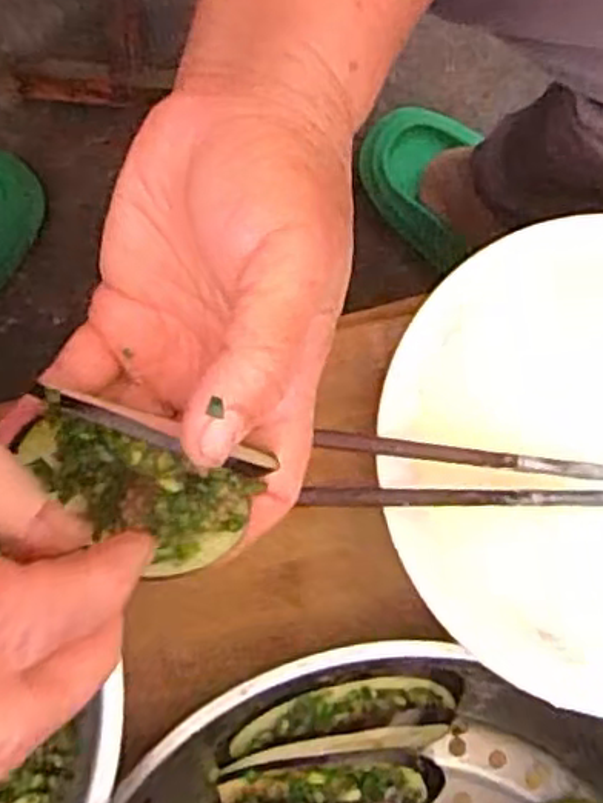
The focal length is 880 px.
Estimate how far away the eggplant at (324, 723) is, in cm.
37.2
